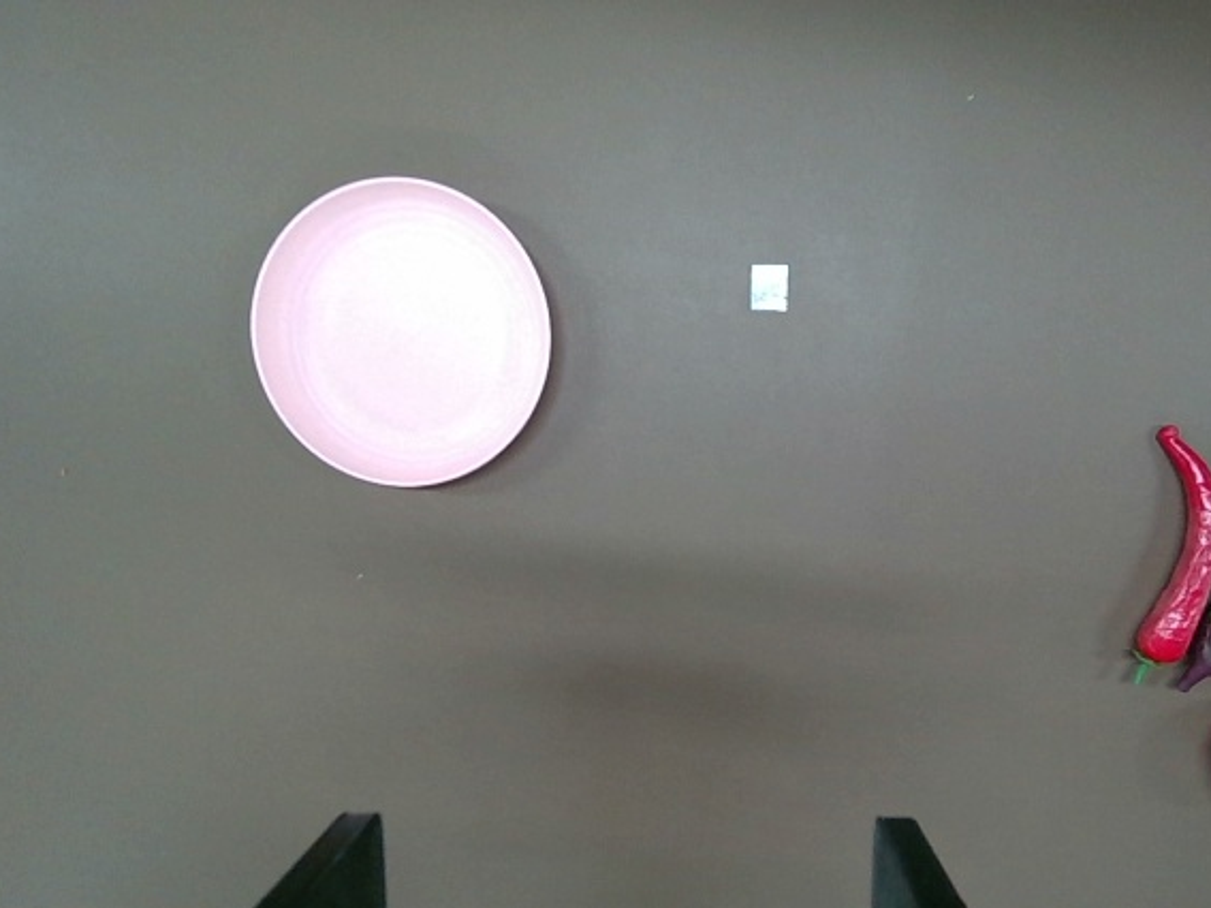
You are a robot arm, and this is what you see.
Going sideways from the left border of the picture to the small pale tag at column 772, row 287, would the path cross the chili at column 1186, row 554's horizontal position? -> No.
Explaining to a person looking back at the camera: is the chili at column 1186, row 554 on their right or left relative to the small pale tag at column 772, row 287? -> Left.
